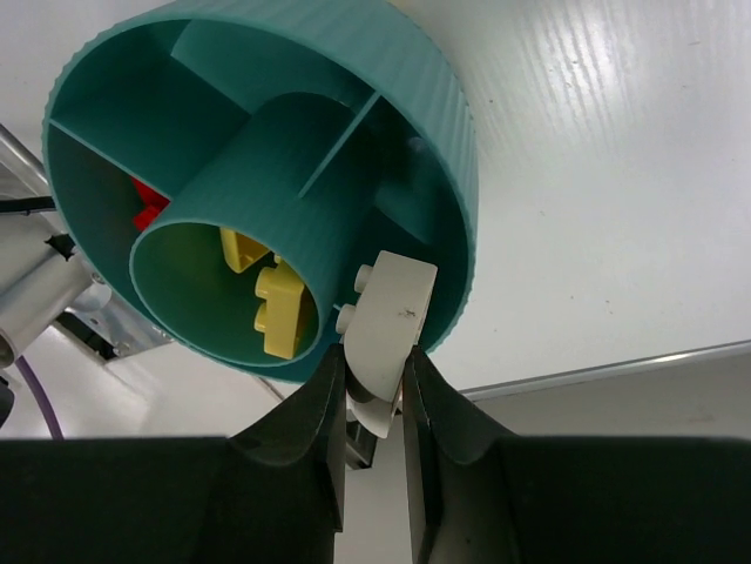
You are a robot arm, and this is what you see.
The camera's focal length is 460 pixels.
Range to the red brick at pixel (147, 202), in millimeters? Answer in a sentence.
The estimated depth of the red brick at pixel (147, 202) from the camera is 197 mm.
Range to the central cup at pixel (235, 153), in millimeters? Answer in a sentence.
The estimated depth of the central cup at pixel (235, 153) from the camera is 152 mm.
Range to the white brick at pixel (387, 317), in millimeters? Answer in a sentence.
The estimated depth of the white brick at pixel (387, 317) from the camera is 135 mm.
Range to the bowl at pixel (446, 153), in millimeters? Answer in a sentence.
The estimated depth of the bowl at pixel (446, 153) from the camera is 125 mm.
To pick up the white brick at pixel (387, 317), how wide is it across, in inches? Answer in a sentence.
The white brick at pixel (387, 317) measures 0.9 in across.
